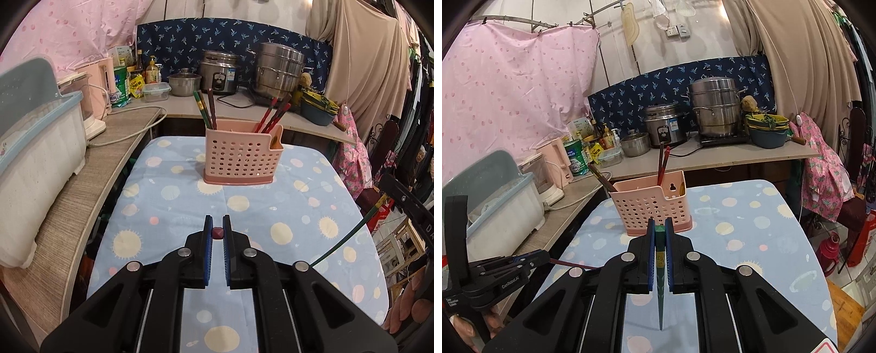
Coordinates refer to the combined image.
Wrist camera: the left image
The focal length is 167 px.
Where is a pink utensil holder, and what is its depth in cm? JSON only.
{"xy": [241, 157], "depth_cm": 36.8}
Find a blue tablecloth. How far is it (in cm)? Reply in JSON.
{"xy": [298, 196], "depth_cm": 40.4}
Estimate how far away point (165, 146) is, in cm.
52.6
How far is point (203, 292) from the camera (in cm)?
22.6
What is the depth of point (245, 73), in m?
1.044
